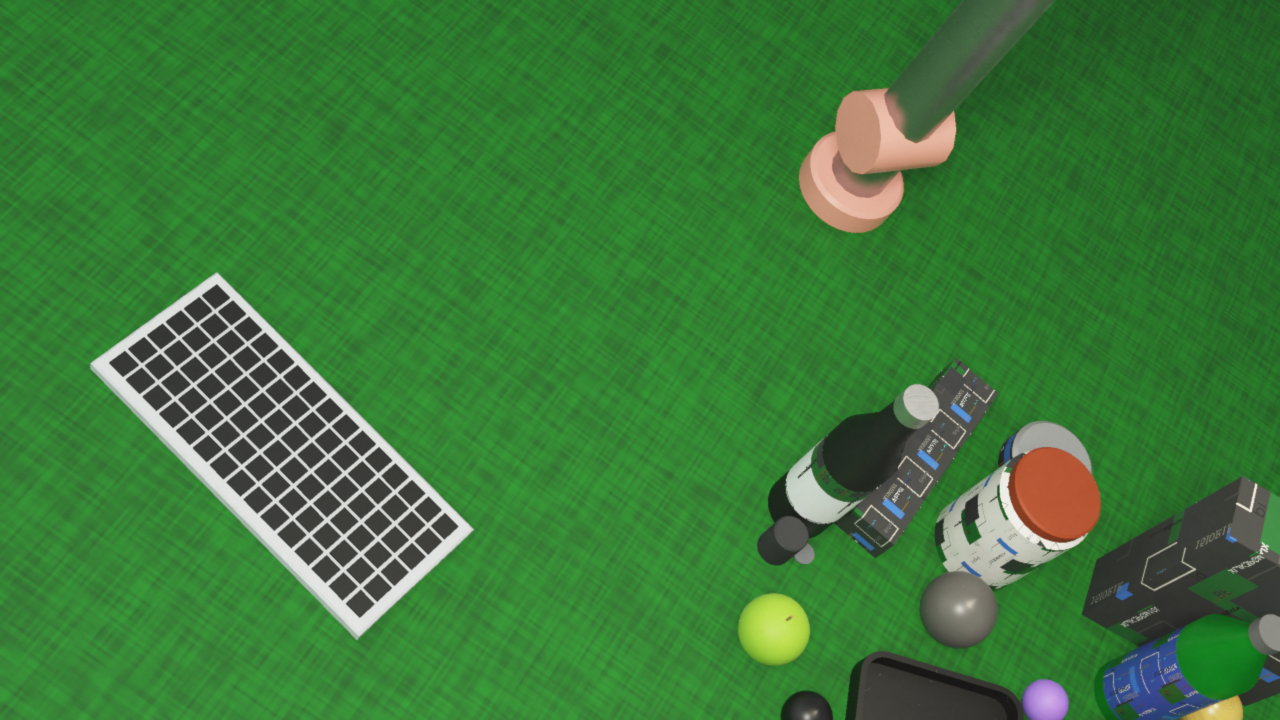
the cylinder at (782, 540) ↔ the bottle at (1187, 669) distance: 0.35 m
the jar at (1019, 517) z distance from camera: 1.34 m
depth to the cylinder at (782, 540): 1.36 m
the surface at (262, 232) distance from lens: 1.37 m
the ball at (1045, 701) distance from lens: 1.38 m
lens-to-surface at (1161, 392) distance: 1.63 m
